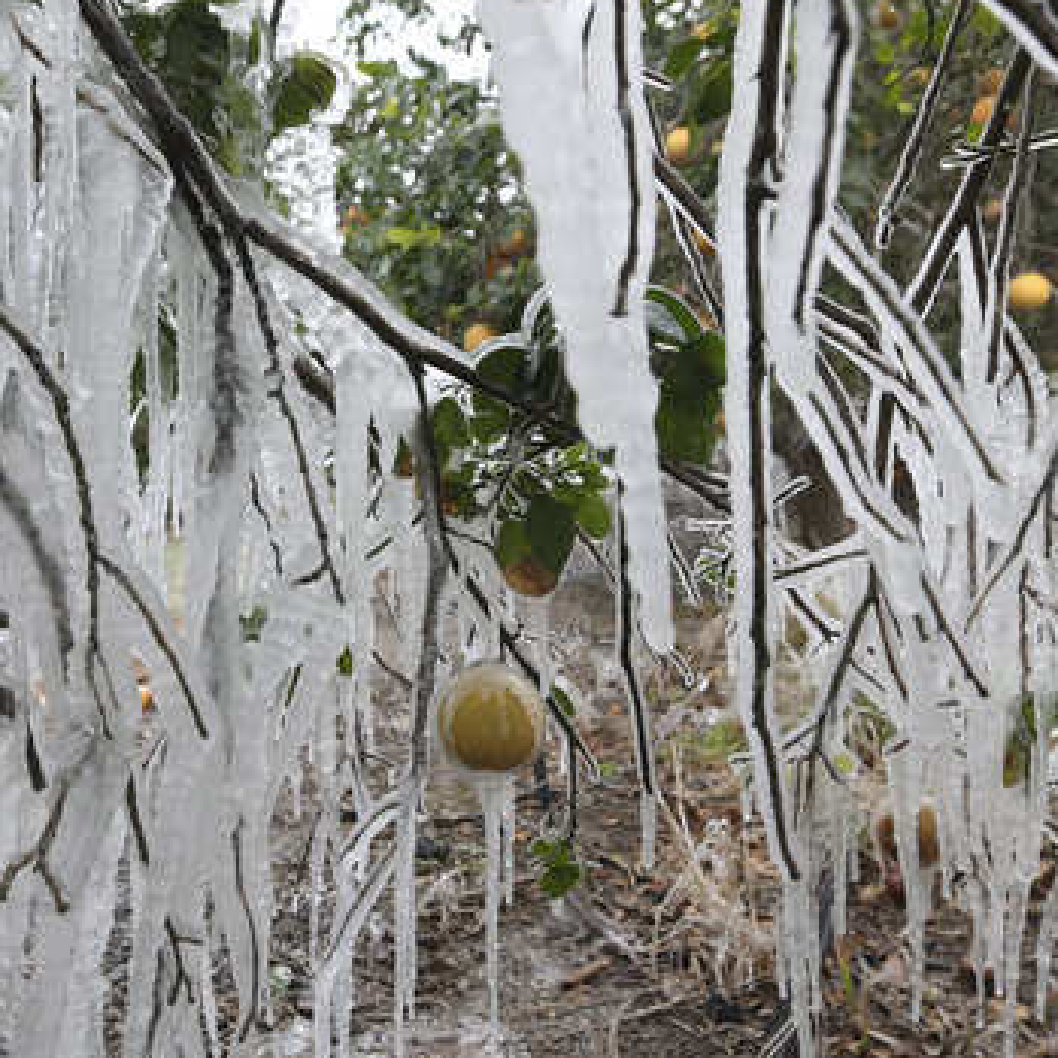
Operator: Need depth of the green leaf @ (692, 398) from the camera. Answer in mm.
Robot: around 677 mm
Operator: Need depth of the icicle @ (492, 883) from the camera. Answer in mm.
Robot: around 807 mm
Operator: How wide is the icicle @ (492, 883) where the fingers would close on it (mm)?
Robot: around 17 mm
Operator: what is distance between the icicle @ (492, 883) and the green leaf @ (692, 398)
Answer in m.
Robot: around 0.344 m
